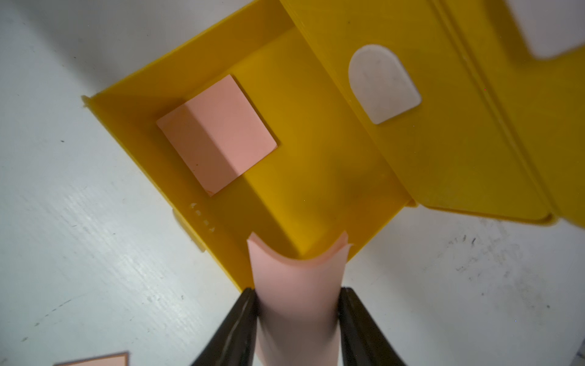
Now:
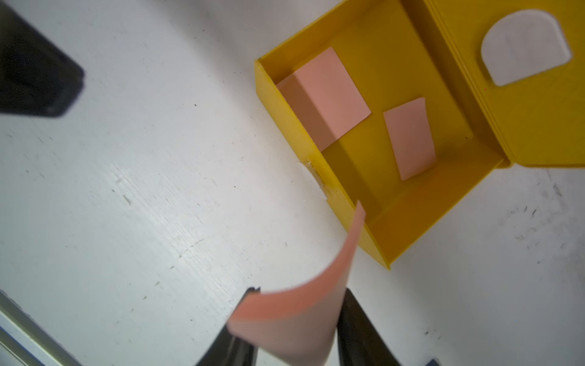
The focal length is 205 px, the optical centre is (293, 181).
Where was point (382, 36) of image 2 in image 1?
[291, 64]
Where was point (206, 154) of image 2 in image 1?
[75, 198]
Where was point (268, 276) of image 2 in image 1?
[160, 339]
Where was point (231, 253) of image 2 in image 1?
[109, 314]
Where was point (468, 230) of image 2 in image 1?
[403, 265]
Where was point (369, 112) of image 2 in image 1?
[275, 145]
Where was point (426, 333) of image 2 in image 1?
out of view
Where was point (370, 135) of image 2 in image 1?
[283, 169]
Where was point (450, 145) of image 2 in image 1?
[376, 176]
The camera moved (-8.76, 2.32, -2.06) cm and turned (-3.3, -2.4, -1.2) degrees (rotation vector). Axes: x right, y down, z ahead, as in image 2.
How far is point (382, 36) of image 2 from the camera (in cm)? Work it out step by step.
In image 1: (291, 64)
Lens distortion: small, but non-square pixels can throw off triangulation
Depth ≈ 22.4 cm
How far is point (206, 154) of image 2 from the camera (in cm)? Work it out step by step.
In image 1: (75, 198)
Lens distortion: small
Without the rotation = (75, 198) rotated by (3.3, 2.4, 1.2) degrees = (93, 181)
Parallax in x = 93 - 206 = -113 px
Pixels from centre = 93 - 293 = -200 px
Depth = (focal length · move right - pixels from centre · move ahead) / parallax = (205 · (-8.76) - (-200) · (-2.06)) / (-113) = (-1795.8 - 412) / (-113) = -2207.8 / (-113) = 19.5 cm
